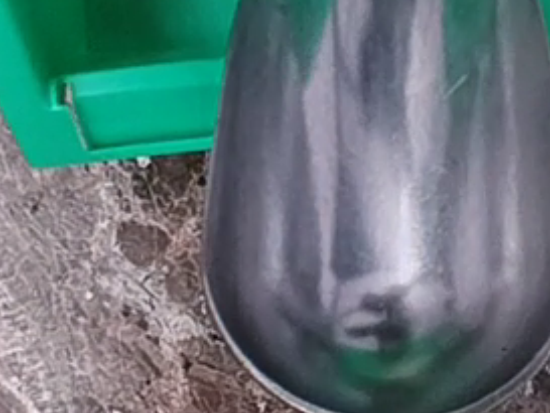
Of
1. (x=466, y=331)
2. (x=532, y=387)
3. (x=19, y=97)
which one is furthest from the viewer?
(x=532, y=387)

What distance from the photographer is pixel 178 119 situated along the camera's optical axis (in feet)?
0.513

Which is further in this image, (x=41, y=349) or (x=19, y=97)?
(x=41, y=349)

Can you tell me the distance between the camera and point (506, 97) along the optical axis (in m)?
0.101

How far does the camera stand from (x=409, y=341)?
0.093m

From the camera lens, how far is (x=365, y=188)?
0.318 ft

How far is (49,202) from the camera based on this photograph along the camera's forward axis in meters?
0.220

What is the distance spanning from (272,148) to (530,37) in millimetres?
47

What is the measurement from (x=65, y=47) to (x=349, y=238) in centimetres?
9.2

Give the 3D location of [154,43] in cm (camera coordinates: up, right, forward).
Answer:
(4.2, -3.3, 17.9)

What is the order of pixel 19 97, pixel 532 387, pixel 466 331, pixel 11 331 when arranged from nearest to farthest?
pixel 466 331
pixel 19 97
pixel 11 331
pixel 532 387

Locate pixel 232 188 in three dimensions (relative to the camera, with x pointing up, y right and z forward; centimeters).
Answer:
(0.3, -0.6, 10.6)

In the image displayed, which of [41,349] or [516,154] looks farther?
[41,349]

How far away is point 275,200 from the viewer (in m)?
0.101

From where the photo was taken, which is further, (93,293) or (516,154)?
(93,293)

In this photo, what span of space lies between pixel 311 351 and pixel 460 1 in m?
0.058

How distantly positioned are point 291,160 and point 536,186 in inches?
1.47

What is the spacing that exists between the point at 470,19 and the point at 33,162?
0.351ft

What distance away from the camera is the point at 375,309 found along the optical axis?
94mm

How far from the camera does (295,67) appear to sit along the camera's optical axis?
0.342 ft

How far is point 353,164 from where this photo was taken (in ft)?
0.321

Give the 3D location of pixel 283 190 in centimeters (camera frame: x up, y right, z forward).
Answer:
(0.2, 0.1, 10.1)

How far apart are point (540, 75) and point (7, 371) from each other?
20.5 cm
